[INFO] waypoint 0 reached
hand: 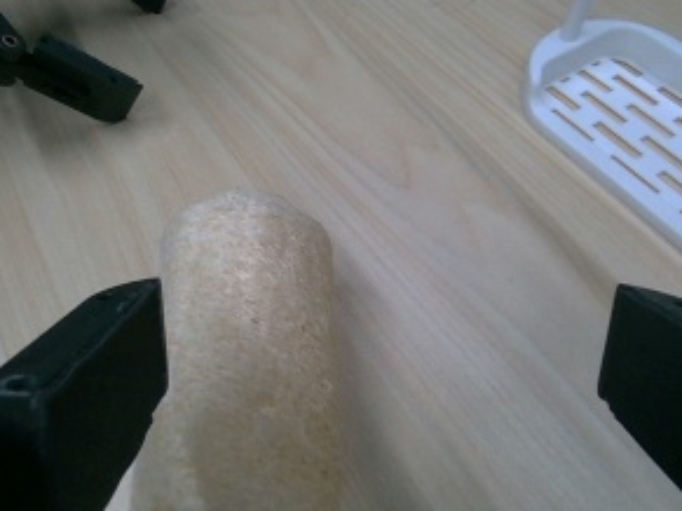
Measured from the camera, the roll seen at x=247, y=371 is 11.3 centimetres away.
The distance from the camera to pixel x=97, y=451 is 6.6 centimetres.
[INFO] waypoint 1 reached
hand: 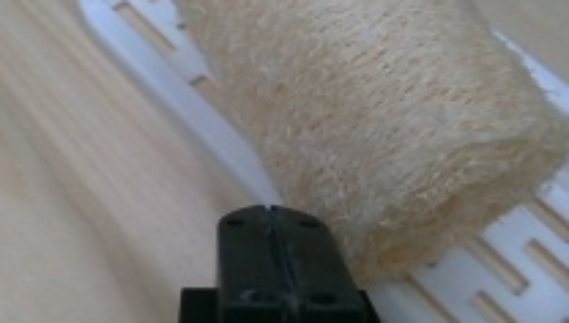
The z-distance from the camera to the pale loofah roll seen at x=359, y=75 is 10.8 centimetres.
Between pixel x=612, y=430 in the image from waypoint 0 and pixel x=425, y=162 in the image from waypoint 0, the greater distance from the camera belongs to pixel x=425, y=162 in the image from waypoint 0.
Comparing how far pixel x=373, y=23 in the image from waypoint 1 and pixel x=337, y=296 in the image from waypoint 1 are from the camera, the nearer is pixel x=337, y=296 in the image from waypoint 1.
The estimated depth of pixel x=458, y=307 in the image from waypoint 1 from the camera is 12.6 centimetres.
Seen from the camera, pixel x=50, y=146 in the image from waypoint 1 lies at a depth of 13.5 centimetres.
